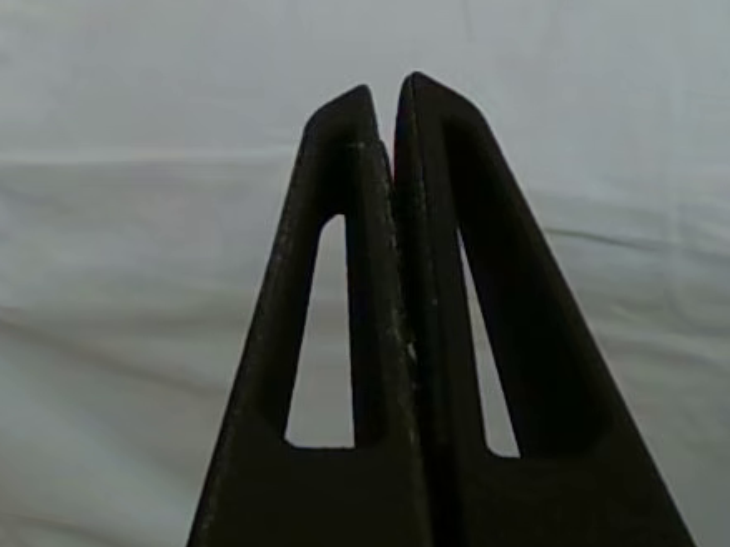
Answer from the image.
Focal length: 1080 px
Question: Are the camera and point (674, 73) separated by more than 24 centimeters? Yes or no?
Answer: Yes

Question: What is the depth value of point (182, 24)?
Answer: 35.5 centimeters

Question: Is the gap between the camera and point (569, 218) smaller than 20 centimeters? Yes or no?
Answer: No

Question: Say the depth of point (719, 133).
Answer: 34.6 centimeters

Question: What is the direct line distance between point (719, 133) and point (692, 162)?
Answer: 1.4 centimeters

